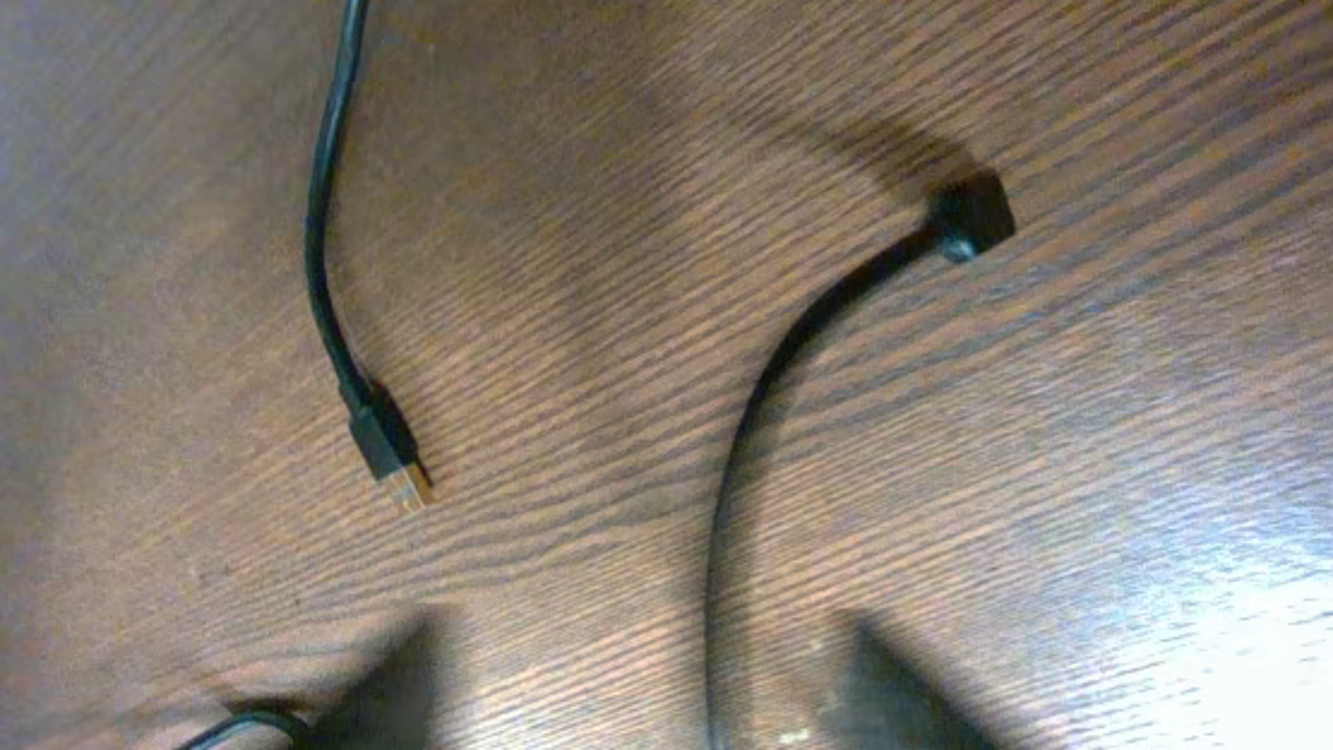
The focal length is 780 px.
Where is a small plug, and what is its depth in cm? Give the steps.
Location: (971, 207)
Endpoints: (939, 231), (1007, 202)
Span in the image = sqrt((1007 - 939)^2 + (231 - 202)^2) = 74 px
Actual span ≈ 1.5 cm
Distance = focal length * actual span / span in the image = 780 * 1.5 / 74 = 15.8 cm
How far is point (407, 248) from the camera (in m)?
0.21
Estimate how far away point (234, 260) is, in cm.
23.1
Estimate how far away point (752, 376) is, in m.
0.19
